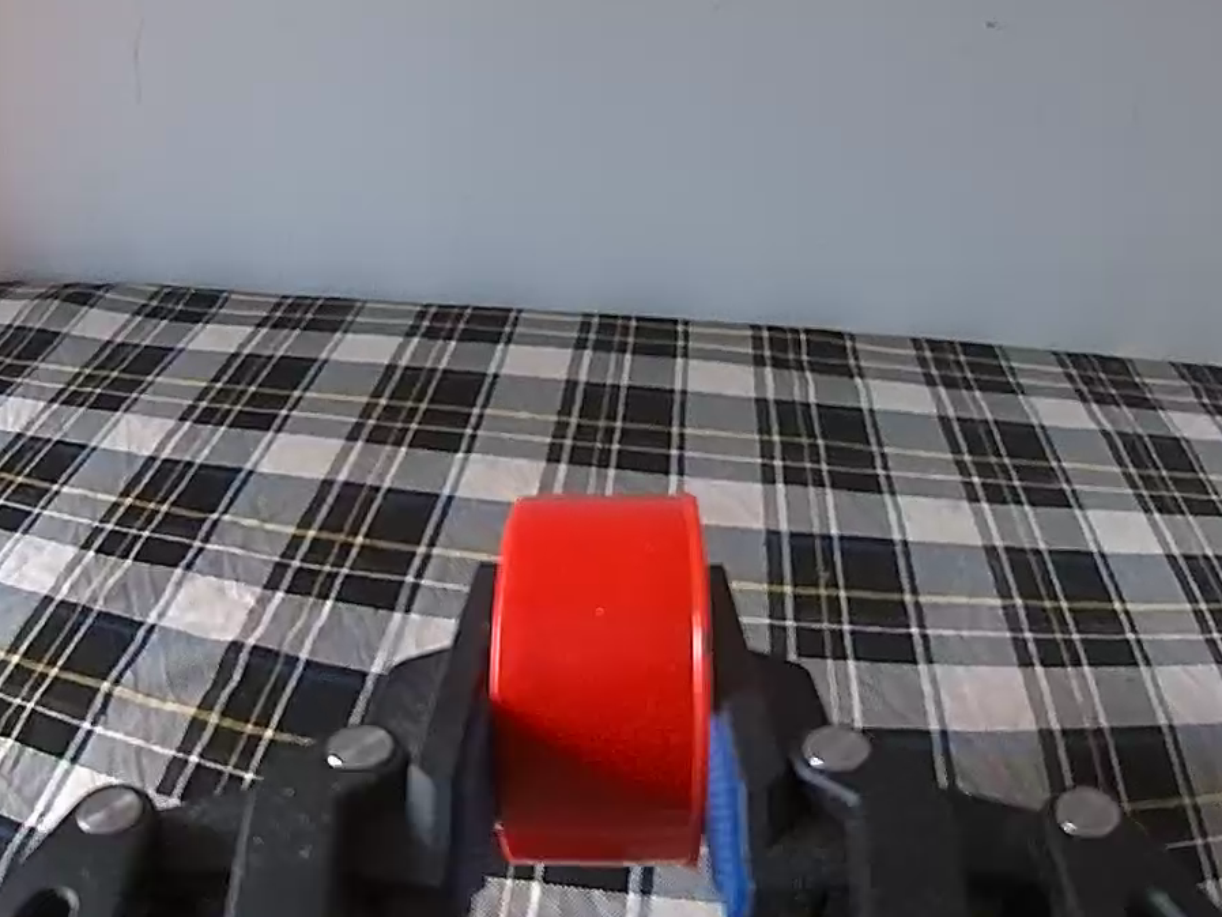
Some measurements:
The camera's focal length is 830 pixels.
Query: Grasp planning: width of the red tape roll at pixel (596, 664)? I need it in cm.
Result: About 2.6cm
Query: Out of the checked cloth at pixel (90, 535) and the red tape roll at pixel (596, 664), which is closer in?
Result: The red tape roll
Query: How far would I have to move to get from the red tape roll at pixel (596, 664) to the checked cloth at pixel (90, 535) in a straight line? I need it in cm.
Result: About 20.0cm
